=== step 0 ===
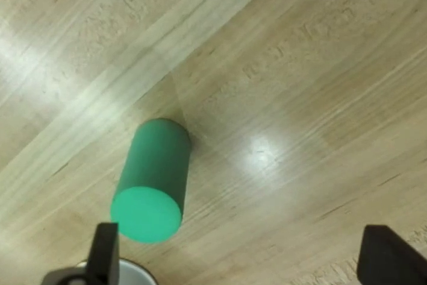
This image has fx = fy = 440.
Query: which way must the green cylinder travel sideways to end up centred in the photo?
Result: Right
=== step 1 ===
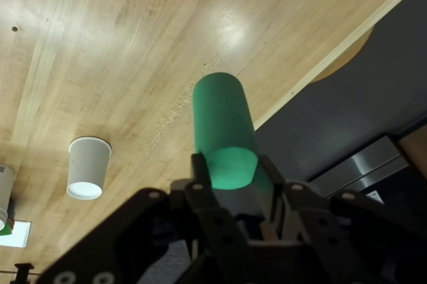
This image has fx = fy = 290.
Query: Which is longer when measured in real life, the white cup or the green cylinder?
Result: The white cup
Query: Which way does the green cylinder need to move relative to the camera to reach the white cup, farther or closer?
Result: Farther
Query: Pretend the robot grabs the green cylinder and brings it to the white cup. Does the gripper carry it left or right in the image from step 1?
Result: Left
